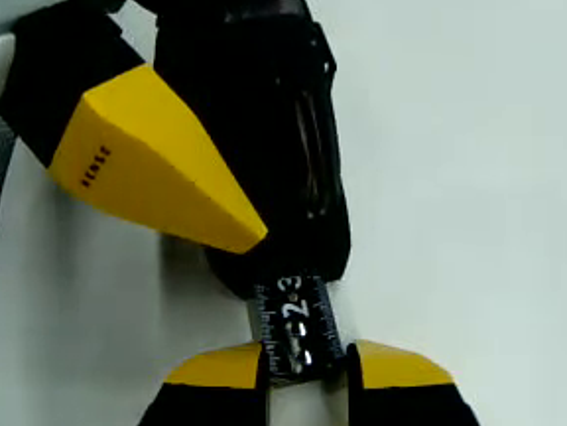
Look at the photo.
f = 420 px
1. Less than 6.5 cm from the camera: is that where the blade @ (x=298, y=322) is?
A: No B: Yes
A
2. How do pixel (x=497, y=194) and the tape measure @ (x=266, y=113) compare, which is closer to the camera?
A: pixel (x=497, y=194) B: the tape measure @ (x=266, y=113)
B
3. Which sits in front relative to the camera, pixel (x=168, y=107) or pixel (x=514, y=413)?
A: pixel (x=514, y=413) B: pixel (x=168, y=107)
B
